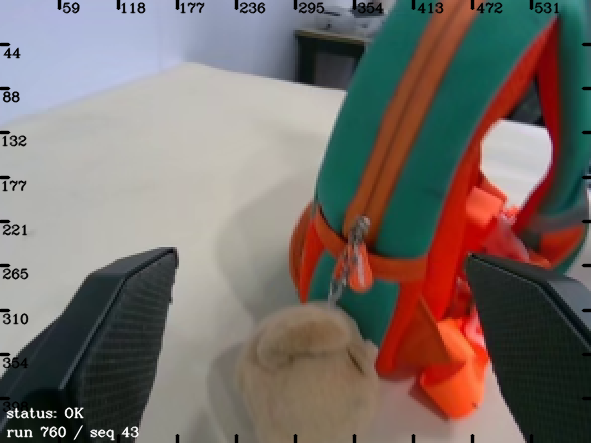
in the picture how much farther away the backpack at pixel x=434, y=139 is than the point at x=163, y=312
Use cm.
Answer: Seen from the camera, the backpack at pixel x=434, y=139 lies further off than the point at x=163, y=312 by about 6.1 centimeters.
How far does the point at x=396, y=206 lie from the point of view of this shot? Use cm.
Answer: Relative to the camera, the point at x=396, y=206 sits at a depth of 17.0 centimeters.
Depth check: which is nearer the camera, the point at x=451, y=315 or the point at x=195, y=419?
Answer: Of the two, the point at x=451, y=315 and the point at x=195, y=419, the one nearest the camera is the point at x=195, y=419.
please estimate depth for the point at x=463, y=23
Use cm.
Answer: The estimated depth of the point at x=463, y=23 from the camera is 14.5 centimeters.
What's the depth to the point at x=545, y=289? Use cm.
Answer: Measured from the camera, the point at x=545, y=289 is 7.5 centimeters away.
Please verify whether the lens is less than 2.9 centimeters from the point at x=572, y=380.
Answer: no
